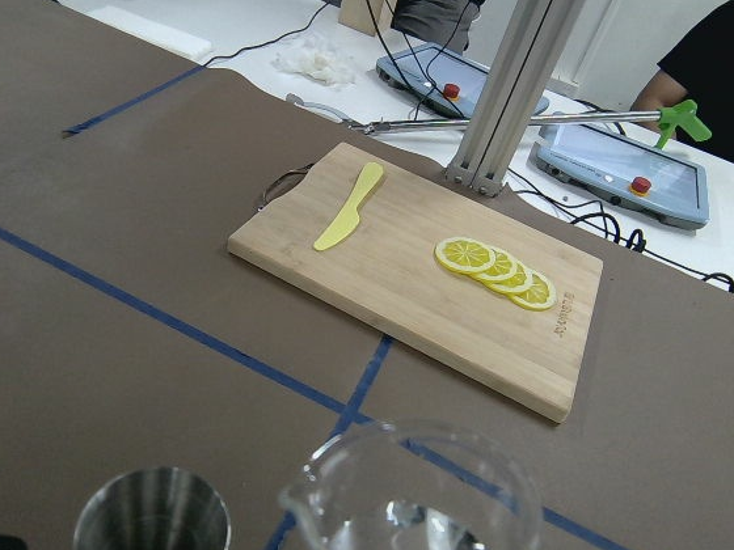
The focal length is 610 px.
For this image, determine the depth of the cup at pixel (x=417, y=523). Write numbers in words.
Twenty-two centimetres
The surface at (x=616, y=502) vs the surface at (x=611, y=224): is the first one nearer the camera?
Yep
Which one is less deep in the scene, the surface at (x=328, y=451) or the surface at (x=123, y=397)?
The surface at (x=328, y=451)
